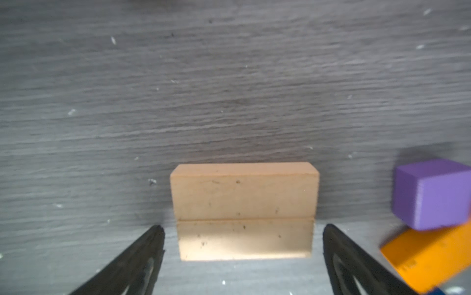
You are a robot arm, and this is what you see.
Question: Which vertical line of a 3x3 composition grid lies closer to the orange brick at (x=428, y=258): left or right?
Answer: right

Question: Would tapping the orange brick at (x=428, y=258) from the left move it closer to the middle of the image?
Answer: no

